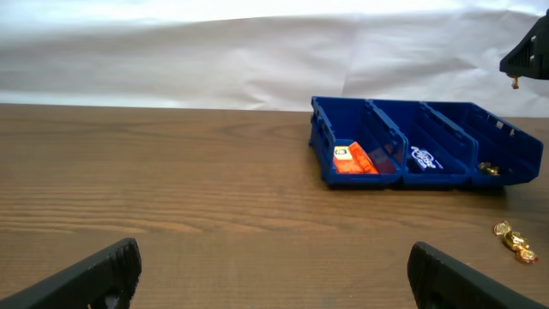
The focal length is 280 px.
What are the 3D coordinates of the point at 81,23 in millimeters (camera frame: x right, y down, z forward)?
(-354, -250, 522)

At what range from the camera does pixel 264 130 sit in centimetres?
54.8

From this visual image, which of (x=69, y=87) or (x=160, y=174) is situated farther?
(x=69, y=87)

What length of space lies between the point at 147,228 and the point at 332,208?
0.231 m

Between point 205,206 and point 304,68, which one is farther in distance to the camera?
point 304,68

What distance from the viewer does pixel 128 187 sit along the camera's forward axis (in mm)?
382

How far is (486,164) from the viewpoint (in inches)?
17.25

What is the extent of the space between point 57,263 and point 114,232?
5.7 cm

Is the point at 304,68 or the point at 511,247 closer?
the point at 511,247

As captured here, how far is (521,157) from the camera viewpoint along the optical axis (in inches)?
15.60

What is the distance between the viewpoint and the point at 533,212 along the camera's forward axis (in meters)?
0.374

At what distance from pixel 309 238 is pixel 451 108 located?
38.7 centimetres

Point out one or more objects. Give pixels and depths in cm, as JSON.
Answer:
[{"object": "white backdrop", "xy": [171, 51], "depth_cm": 55.5}]

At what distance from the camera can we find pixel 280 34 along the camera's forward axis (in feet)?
1.793

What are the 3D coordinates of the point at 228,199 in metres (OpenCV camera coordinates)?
(-0.053, 0.059, 0.374)

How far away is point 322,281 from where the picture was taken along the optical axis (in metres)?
0.276

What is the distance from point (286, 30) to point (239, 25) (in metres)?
0.090

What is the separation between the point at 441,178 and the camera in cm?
39.0
